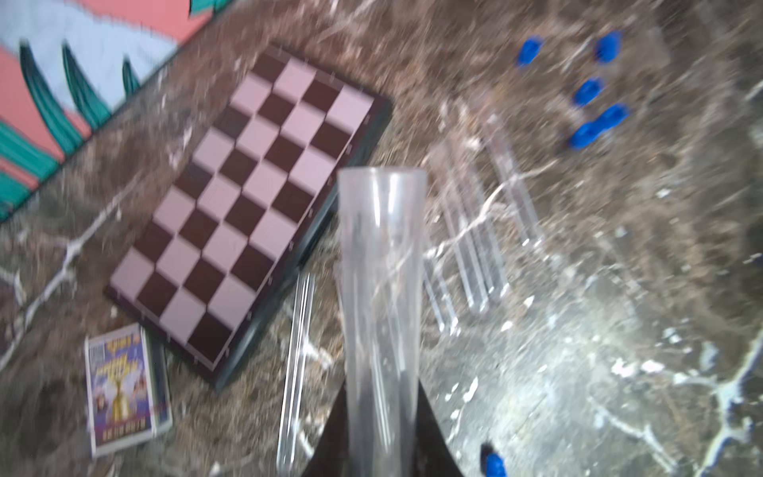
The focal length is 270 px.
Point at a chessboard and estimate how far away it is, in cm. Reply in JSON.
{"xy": [202, 277], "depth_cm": 23.3}
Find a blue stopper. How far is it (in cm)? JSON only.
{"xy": [592, 86], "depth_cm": 24.1}
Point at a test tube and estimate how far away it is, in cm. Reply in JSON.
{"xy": [306, 284], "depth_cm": 25.2}
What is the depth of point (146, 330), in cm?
23.0
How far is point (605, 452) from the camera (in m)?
0.21
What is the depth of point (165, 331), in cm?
22.7
